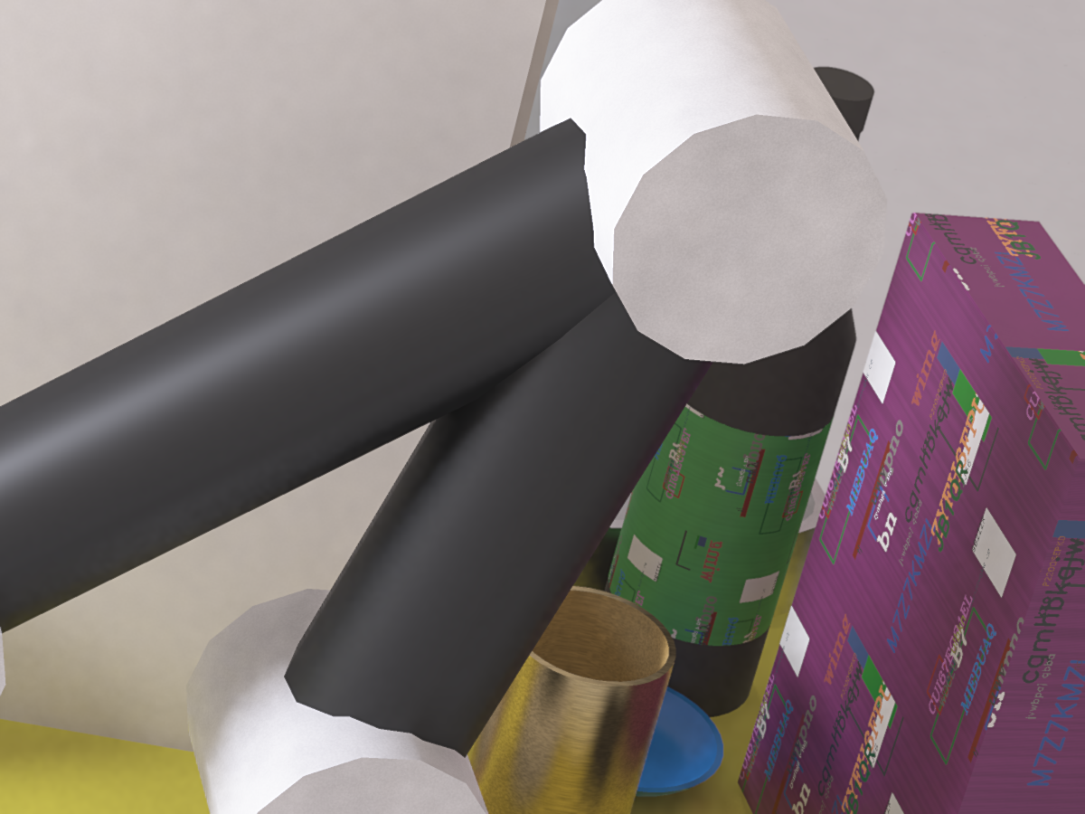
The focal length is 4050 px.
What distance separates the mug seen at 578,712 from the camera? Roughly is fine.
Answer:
about 1.6 m
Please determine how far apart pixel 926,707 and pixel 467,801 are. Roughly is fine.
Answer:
about 0.2 m
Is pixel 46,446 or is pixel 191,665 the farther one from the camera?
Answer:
pixel 191,665
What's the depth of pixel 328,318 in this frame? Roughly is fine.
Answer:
about 1.4 m
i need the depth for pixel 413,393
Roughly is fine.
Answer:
about 1.4 m
